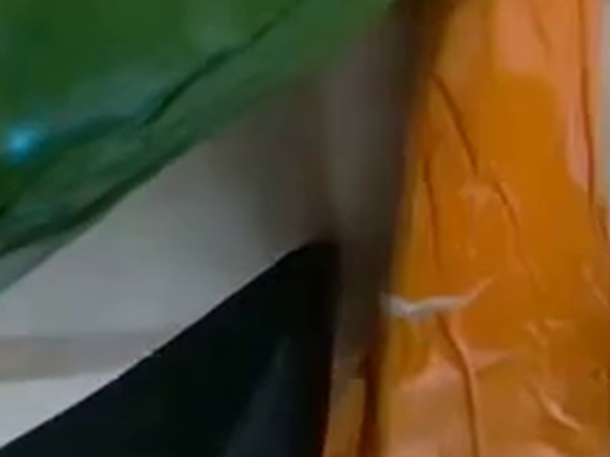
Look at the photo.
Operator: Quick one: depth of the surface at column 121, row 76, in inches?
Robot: 2.5 in
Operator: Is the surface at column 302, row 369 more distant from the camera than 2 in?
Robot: Yes
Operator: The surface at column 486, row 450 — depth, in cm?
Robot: 9.1 cm
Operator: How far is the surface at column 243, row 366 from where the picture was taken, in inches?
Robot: 3.0 in
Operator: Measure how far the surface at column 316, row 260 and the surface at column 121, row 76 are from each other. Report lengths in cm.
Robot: 4.1 cm
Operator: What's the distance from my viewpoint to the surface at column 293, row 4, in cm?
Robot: 6.5 cm
